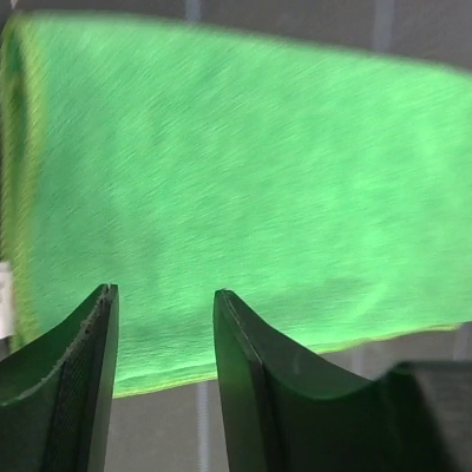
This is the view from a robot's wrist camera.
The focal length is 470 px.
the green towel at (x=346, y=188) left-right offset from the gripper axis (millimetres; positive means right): 86
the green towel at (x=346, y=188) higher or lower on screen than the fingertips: higher
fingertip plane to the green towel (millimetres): 80
